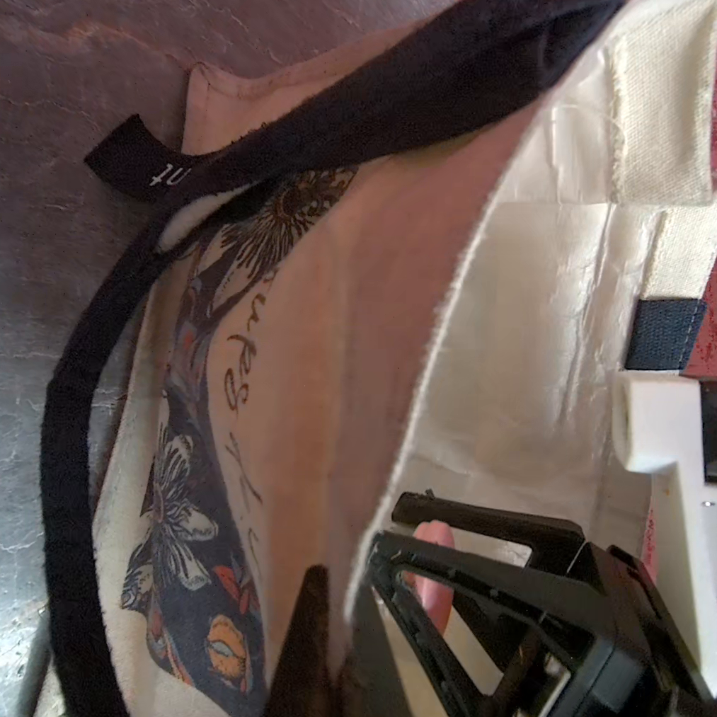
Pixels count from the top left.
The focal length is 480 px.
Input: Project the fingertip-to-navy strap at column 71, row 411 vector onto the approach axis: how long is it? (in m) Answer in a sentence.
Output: The navy strap at column 71, row 411 lies ahead of the gripper tips, along the gripper axis, by 0.121 m.
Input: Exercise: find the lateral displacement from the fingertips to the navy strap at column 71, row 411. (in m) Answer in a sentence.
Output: The left-right offset of the navy strap at column 71, row 411 with respect to the end effector is 0.125 m left.
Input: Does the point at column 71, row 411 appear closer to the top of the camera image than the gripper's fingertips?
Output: Yes.
